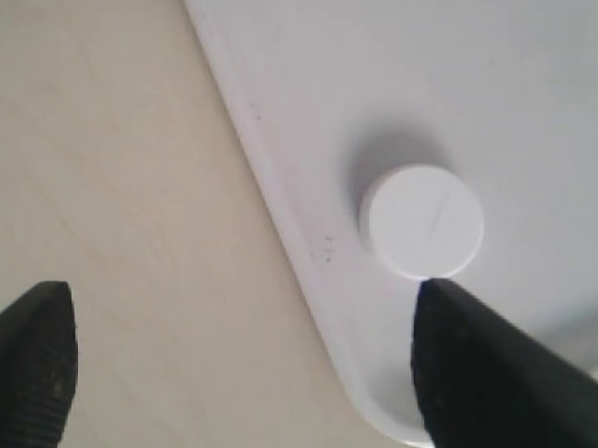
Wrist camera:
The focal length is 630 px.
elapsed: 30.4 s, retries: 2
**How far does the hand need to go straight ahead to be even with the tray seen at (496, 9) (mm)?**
Roughly 131 millimeters.

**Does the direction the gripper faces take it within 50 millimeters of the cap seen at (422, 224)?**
Nope.

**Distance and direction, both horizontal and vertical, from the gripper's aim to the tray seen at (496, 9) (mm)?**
93 millimeters to the right and 42 millimeters up.

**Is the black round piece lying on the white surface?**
The round piece is white, not black.

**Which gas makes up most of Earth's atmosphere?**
Nitrogen

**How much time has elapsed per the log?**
The log shows 30.4 s elapsed.

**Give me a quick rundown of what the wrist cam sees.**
A white round disc-like piece sits on a white surface with a raised edge and a rounded corner. The rest of the view is a plain beige surface on the left. Two dark, blurry gripper fingers poke in from the lower left and lower right.

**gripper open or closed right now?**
Open, fingers well apart

